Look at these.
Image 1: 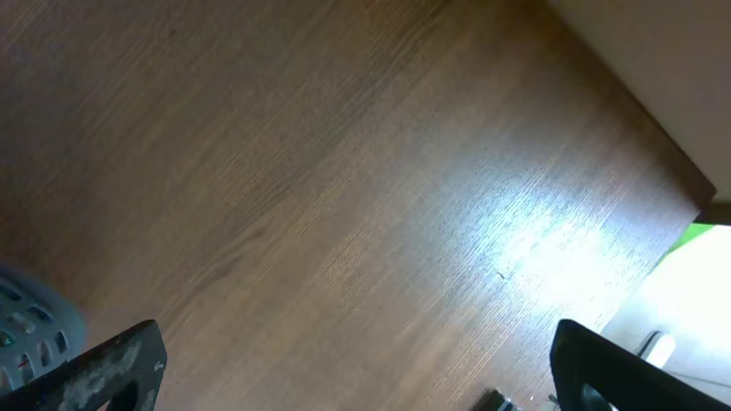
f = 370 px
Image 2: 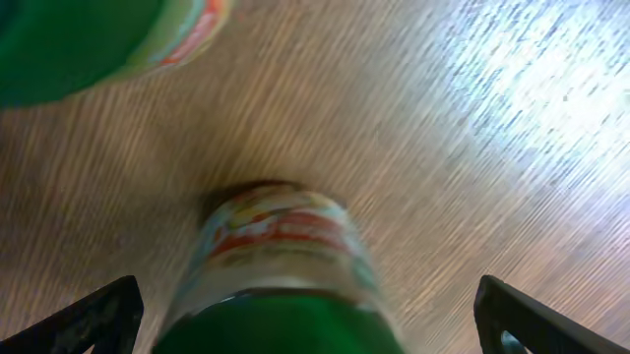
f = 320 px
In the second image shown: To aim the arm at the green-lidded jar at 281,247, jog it 0.8 cm to the left and 2.0 cm up.
